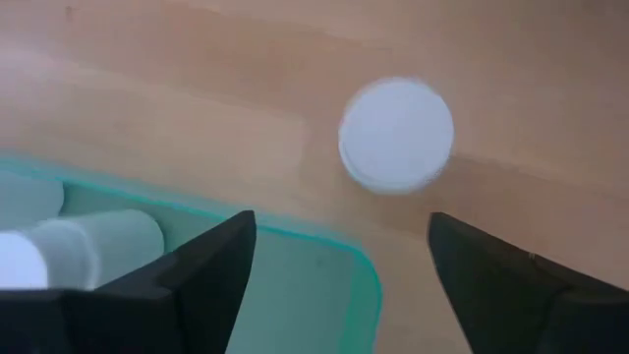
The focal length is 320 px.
The forward distance from the fingertips along the gripper's pointing direction to the nearby pill bottle at (395, 135) is 0.6 cm.
To center the nearby pill bottle at (395, 135) on the tool axis, the gripper moves 1.6 cm to the right and 3.2 cm up.
